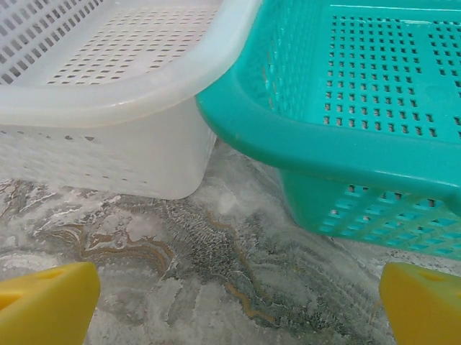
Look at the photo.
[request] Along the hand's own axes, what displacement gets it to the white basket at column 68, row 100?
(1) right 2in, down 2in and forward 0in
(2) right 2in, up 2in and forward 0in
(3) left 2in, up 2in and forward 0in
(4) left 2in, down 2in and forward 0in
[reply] (3)
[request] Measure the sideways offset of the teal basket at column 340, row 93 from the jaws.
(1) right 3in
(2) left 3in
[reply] (1)
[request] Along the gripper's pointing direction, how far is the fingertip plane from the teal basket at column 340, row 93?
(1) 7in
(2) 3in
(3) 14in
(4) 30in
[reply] (1)
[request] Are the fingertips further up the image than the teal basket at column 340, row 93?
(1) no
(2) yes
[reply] (1)
